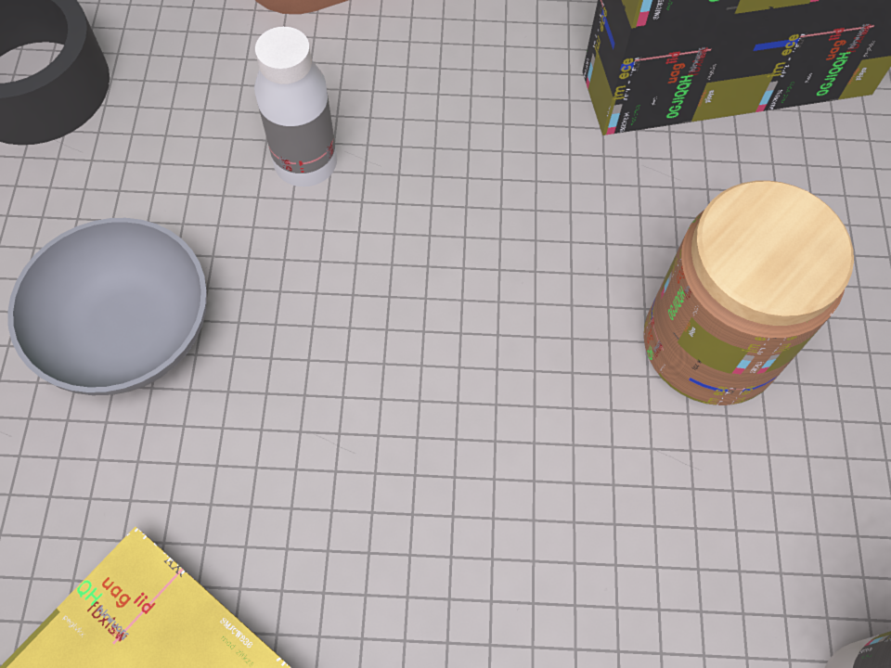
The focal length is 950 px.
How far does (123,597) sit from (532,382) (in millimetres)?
253

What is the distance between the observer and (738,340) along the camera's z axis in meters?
0.47

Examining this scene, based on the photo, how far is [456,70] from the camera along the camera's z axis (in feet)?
2.16

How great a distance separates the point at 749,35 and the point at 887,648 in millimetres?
353

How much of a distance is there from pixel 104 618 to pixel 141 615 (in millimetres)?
19

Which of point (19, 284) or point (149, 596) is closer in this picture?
point (149, 596)

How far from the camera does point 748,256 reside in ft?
1.51

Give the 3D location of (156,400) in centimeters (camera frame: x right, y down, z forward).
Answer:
(-16.9, 3.9, 55.3)

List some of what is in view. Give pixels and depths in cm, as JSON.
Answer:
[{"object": "jar", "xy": [747, 291], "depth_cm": 45.3}]

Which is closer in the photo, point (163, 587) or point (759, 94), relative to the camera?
point (163, 587)

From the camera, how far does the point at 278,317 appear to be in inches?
22.72

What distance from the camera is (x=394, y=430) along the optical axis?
548mm

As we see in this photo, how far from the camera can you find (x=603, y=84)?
0.61 m

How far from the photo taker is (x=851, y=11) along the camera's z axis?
56.9cm

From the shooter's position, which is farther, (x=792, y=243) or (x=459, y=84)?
(x=459, y=84)

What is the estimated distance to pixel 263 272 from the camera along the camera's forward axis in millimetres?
590

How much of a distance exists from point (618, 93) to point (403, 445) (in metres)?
0.26

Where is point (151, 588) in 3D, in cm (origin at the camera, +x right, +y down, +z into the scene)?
(-15.1, 13.1, 48.6)
